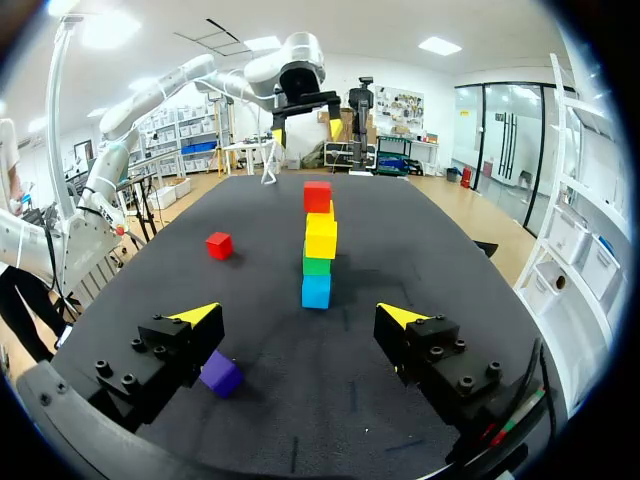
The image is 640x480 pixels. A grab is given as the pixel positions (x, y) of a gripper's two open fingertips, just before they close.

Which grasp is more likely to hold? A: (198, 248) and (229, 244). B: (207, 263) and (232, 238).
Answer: B

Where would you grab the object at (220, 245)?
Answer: [[204, 251], [237, 248]]

